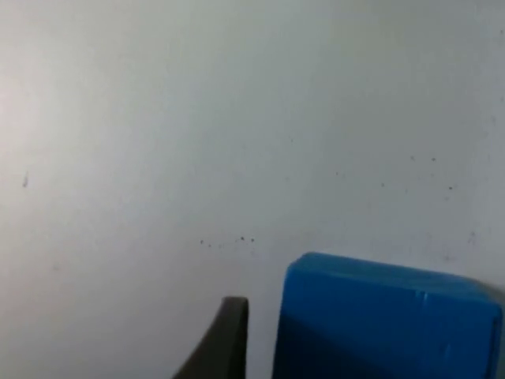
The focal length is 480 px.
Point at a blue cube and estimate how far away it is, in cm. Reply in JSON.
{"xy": [360, 319], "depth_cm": 11.3}
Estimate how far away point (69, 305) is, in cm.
18.9
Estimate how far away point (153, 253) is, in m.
0.18
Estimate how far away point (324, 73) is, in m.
0.17
